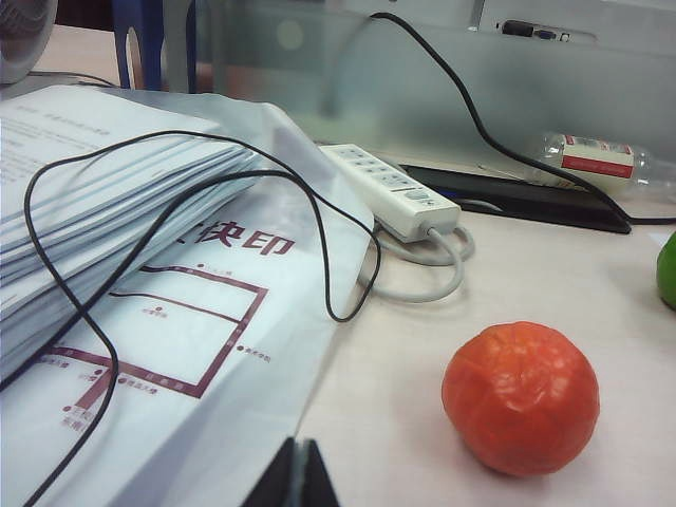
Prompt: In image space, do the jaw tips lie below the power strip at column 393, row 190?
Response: Yes.

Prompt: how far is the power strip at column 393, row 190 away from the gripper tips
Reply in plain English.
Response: The power strip at column 393, row 190 sits 15.0 inches from the gripper's fingertips.

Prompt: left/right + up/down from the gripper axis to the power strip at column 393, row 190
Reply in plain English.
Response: To center the power strip at column 393, row 190 on the tool axis, the gripper moves 2.0 inches right and 3.5 inches down.

